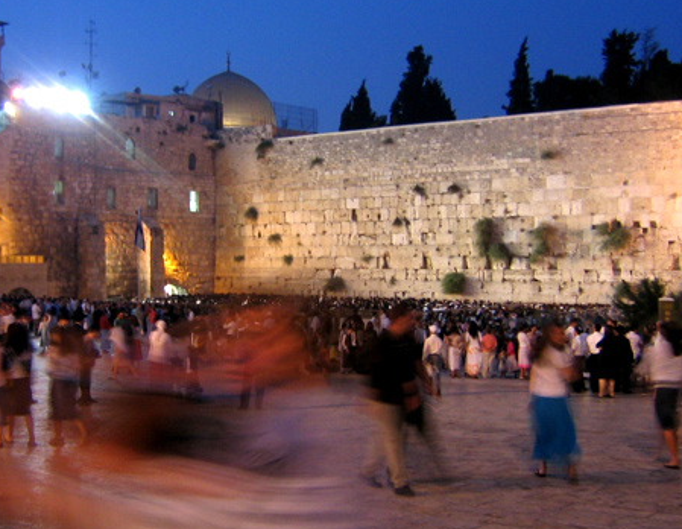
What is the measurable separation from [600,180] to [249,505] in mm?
20057

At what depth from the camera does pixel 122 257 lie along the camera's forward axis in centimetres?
2935

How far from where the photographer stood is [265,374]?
5304mm

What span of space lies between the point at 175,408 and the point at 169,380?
3.19 feet

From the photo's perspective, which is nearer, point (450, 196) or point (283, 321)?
point (283, 321)

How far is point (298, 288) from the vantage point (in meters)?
27.4

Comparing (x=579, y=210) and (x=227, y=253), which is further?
(x=227, y=253)

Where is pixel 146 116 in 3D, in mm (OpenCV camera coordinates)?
(-6891, -5245, 32365)

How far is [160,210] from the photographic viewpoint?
30.2 m

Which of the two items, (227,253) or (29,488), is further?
(227,253)

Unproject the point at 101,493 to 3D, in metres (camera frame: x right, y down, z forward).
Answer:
(-1.46, 1.39, 5.50)

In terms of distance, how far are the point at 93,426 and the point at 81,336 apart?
0.79 metres

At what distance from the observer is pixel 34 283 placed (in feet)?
84.5

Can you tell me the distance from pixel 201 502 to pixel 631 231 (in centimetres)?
1959

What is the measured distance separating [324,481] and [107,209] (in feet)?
87.6

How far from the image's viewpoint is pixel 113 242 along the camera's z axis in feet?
95.8

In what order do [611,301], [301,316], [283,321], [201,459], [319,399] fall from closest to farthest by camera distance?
[201,459] → [283,321] → [319,399] → [301,316] → [611,301]

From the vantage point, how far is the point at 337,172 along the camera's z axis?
88.7 feet

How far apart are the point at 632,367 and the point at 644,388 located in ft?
1.05

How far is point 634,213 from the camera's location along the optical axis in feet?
72.4

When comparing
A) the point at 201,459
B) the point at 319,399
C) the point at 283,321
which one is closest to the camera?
the point at 201,459

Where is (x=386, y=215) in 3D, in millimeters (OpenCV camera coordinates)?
(1288, -1396, 25955)

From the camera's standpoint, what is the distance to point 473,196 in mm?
24506
